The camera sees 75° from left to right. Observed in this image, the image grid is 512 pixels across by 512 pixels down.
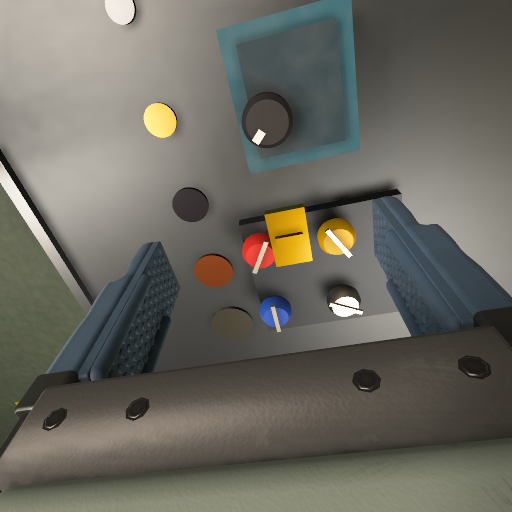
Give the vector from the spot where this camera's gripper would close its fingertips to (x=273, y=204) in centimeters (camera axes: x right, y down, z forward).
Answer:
(2.7, -9.1, 45.6)

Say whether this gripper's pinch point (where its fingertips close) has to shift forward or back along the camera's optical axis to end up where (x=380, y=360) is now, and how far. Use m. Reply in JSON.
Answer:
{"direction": "back", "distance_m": 0.093}

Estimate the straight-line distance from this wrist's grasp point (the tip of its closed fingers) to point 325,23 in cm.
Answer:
36.0

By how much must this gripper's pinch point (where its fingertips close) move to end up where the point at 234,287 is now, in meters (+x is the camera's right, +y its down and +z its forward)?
(-0.052, 0.072, 0.559)

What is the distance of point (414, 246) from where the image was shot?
0.105 meters

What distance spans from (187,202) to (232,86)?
23.3 cm

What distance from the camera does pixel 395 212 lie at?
0.125m

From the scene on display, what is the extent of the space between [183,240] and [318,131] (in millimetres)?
337

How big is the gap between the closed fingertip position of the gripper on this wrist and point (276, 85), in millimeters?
341

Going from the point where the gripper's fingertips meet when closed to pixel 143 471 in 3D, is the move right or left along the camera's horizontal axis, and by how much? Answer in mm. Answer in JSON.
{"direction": "left", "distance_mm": 24}

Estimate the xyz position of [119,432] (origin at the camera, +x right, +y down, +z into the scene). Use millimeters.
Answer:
(-25, 32, 60)

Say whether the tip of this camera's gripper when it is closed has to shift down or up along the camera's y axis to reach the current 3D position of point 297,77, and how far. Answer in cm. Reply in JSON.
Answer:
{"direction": "up", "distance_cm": 21.9}

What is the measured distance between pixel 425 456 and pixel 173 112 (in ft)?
1.847

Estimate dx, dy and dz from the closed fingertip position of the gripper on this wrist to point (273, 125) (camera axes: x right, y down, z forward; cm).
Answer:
(1.7, -16.1, 26.5)

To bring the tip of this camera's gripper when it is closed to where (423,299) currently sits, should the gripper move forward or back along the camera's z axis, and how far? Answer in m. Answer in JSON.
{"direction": "back", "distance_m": 0.057}

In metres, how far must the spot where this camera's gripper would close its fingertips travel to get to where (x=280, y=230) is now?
0.326

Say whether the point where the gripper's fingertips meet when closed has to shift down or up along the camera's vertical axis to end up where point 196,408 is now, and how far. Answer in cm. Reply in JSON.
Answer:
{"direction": "down", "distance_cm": 3.2}

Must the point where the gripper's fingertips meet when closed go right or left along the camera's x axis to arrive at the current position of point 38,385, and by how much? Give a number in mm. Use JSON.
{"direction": "left", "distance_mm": 63}

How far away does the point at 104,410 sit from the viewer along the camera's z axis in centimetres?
6.5

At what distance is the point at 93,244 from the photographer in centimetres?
66.3
